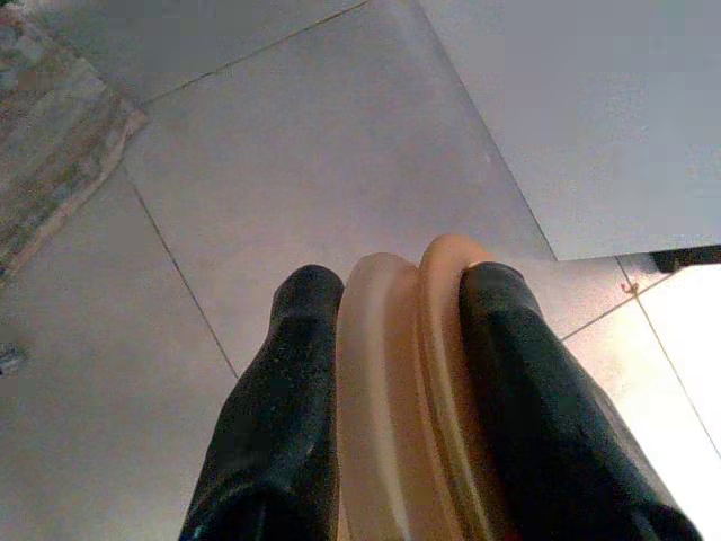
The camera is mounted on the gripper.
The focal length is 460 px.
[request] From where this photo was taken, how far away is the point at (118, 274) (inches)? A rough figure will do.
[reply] 25 in.
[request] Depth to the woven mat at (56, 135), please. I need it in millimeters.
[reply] 630 mm.
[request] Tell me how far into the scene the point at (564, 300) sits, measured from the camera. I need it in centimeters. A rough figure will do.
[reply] 69 cm.
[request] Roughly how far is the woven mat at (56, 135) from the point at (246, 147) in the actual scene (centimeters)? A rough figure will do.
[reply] 26 cm.
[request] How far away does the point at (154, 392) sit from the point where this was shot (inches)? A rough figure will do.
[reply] 25 in.
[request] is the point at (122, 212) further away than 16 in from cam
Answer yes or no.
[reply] Yes.
